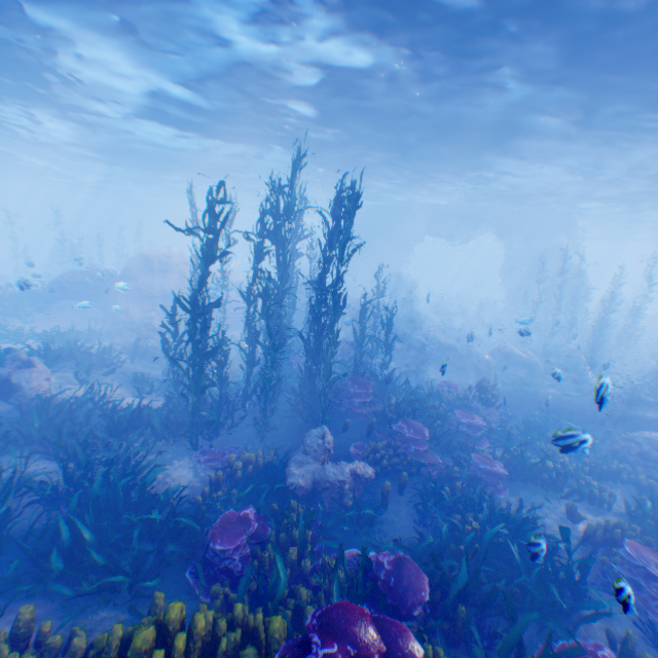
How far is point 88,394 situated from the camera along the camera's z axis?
33.2ft

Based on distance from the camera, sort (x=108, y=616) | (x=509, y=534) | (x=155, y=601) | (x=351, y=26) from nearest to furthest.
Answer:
(x=155, y=601)
(x=108, y=616)
(x=509, y=534)
(x=351, y=26)

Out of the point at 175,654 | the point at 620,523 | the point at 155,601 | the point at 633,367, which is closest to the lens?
the point at 175,654

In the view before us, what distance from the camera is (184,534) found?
6680 mm

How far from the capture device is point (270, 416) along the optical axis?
36.0 feet

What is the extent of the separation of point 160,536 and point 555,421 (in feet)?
45.6

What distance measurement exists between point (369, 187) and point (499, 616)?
29970 millimetres

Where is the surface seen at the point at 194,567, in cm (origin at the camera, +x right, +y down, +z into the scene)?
(-240, 425, 588)

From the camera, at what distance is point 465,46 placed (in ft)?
33.1

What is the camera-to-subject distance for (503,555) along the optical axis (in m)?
6.95

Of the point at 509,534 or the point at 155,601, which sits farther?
the point at 509,534

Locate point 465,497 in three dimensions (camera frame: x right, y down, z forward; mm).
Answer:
(3575, 4411, 8633)

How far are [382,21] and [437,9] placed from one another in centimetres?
151

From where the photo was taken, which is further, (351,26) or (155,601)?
(351,26)

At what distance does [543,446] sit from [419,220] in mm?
29561

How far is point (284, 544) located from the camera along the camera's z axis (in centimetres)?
632

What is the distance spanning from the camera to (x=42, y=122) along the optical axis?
21.5 m

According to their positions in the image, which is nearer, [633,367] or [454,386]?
[454,386]

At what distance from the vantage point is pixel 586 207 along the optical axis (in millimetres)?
28578

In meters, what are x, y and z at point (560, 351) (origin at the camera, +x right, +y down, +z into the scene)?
(13.22, 1.26, 18.77)

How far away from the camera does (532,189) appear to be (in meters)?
25.0

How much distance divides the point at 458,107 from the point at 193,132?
15388 millimetres

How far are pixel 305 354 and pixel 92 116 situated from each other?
20.6m
